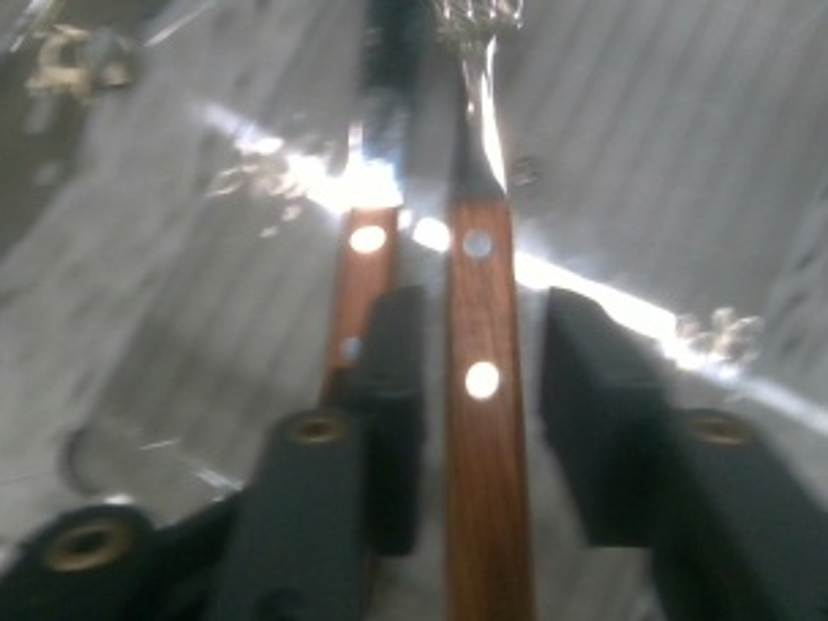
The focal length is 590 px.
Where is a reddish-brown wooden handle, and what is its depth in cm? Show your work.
Location: (488, 518)
Endpoints: (448, 411), (521, 411)
Size in pixels = 521 − 448 = 73 px
Actual size ≈ 1.1 cm
Depth = focal length × actual size ÷ size in pixels = 590 × 1.1 ÷ 73 = 8.9 cm
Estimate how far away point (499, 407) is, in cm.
8.8
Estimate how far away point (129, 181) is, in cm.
16.5
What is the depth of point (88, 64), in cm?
16.8
